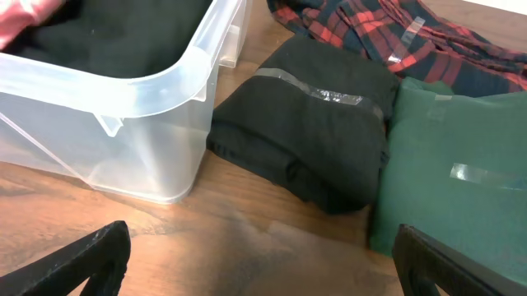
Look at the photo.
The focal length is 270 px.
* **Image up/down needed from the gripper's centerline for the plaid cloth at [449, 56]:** Up
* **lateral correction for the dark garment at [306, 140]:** Right
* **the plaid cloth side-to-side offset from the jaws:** Right: 20.2cm
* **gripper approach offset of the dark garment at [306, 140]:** 11.2cm
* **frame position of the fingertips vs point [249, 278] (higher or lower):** Higher
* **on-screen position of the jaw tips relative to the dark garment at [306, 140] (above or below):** Below
